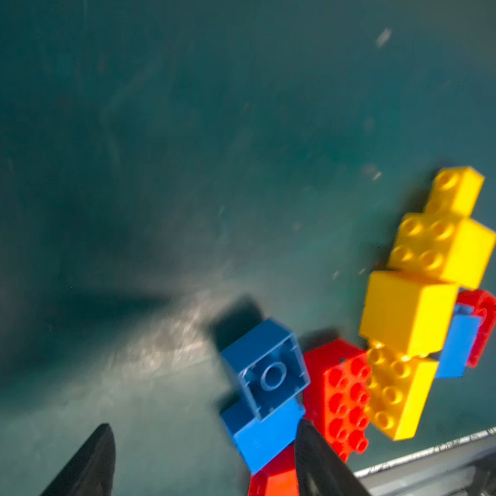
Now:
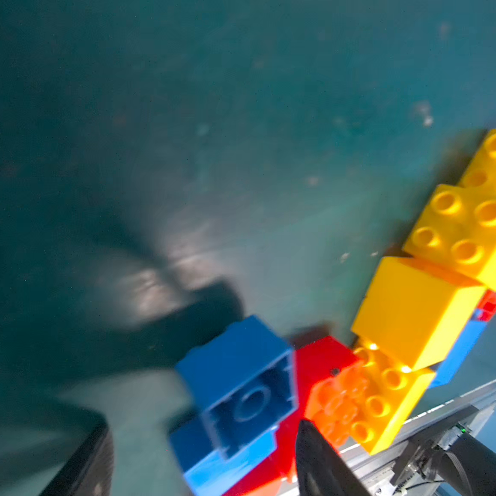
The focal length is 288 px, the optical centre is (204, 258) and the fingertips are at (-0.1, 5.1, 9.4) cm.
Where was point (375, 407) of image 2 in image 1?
[389, 396]
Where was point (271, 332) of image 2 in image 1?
[283, 325]
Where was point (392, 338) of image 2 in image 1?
[388, 333]
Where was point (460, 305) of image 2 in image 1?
[435, 300]
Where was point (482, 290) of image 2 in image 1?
[455, 288]
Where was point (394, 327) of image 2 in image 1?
[387, 325]
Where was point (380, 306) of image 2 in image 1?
[374, 310]
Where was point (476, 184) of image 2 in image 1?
[433, 210]
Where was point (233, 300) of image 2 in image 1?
[255, 309]
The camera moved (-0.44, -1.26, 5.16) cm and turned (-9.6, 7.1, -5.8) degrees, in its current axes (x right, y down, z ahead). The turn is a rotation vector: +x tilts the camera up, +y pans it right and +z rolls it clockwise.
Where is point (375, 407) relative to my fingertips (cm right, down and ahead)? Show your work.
Match in image 1: (389, 396)
Lens distortion: small
With the camera's turn undone = (389, 396) rotated by (9.6, -7.1, 5.8) degrees = (322, 348)
Parallax in y = 348 - 407 = -59 px
Pixels from centre = 348 - 258 = 90 px
Depth = (focal length × move down - pixels from centre × move ahead) / parallax = (288 × (-1.26) - 90 × 5.16) / (-59) = (-362.88 - 464.4) / (-59) = -827.28 / (-59) = 14.0 cm
Right of the camera ≈ 8.3 cm
Down from the camera ≈ 6.7 cm
From the fingertips = (right, down, depth) - fingertips = (8.3, 6.7, 14.0) - (-0.1, 5.1, 9.4) = (8.4, 1.6, 4.6) cm
Between the fingers? no
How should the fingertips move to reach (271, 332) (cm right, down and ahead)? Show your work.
Match in image 1: (283, 325)
Lens distortion: small
With the camera's turn undone = (283, 325) rotated by (9.6, -7.1, 5.8) degrees = (240, 280)
Parallax in y = 280 - 332 = -52 px
Pixels from centre = 280 - 258 = 22 px
Depth = (focal length × move down - pixels from centre × move ahead) / parallax = (288 × (-1.26) - 22 × 5.16) / (-52) = (-362.88 - 113.52) / (-52) = -476.4 / (-52) = 9.2 cm
Right of the camera ≈ 2.1 cm
Down from the camera ≈ 2.2 cm
From the fingertips = (right, down, depth) - fingertips = (2.1, 2.2, 9.2) - (-0.1, 5.1, 9.4) = (2.2, -2.9, -0.2) cm
Between the fingers? no
